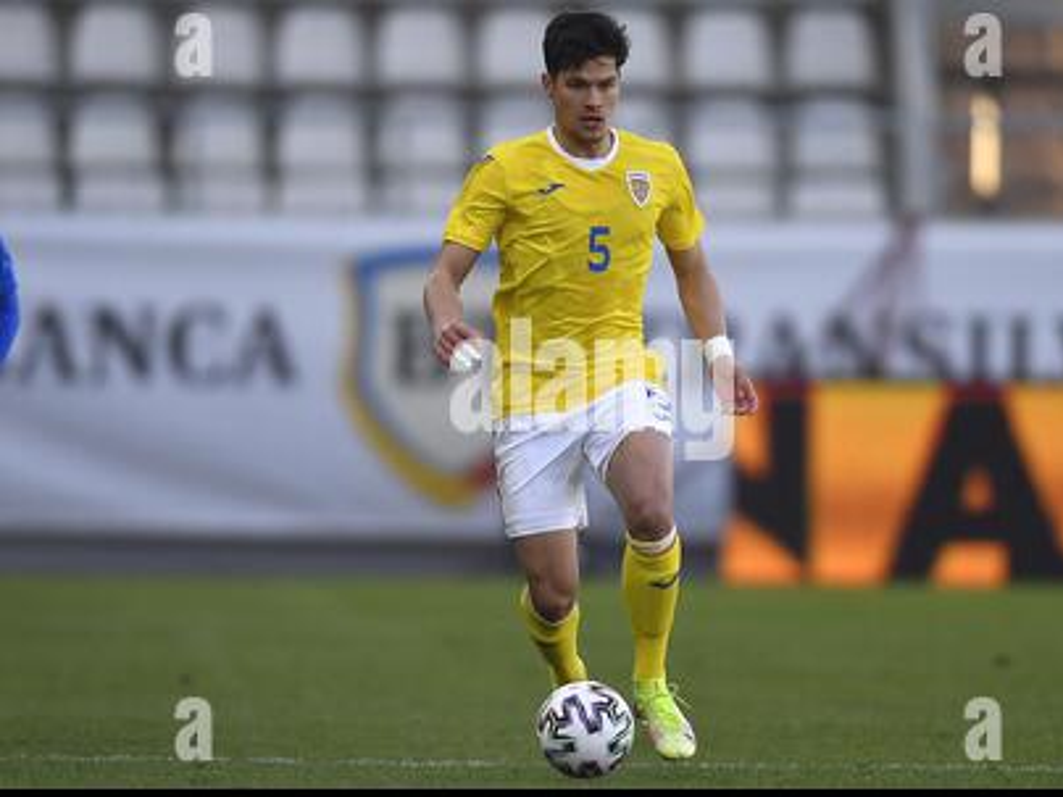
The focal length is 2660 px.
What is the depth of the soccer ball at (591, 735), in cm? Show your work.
Opposite edges: (536, 729), (635, 729)
True span ≈ 30.2 cm
Span in pixels = 635 - 536 = 99 px
Depth = focal length * true span / span in pixels = 2660 * 30.2 / 99 = 811.4 cm
